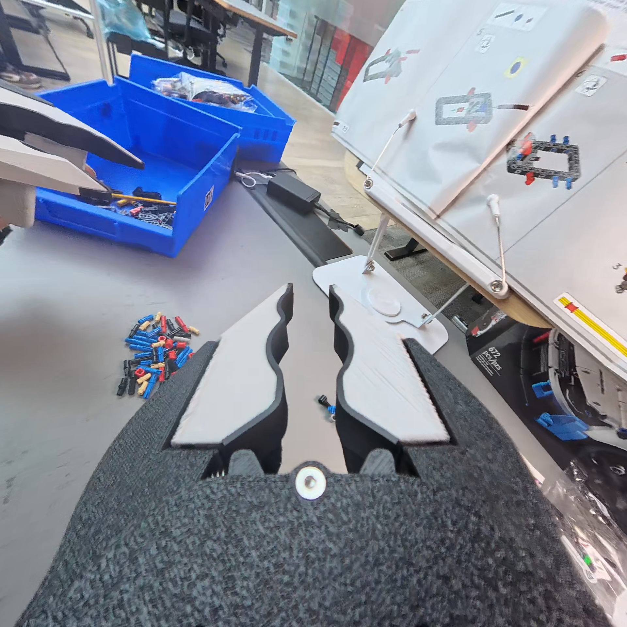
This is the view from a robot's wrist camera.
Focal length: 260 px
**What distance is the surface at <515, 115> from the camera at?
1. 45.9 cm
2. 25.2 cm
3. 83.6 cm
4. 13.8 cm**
2.

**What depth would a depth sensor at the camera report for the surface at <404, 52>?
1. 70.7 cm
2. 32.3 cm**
2.

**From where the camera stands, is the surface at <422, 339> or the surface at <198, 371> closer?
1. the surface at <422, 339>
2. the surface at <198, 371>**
2.

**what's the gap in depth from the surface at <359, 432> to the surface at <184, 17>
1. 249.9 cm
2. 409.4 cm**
1.

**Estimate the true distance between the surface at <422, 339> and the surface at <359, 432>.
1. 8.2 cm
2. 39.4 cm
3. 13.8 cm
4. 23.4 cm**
2.

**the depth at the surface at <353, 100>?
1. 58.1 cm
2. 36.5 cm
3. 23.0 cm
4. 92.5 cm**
2.

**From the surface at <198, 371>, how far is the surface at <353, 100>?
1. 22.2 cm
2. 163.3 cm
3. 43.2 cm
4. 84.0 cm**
3.

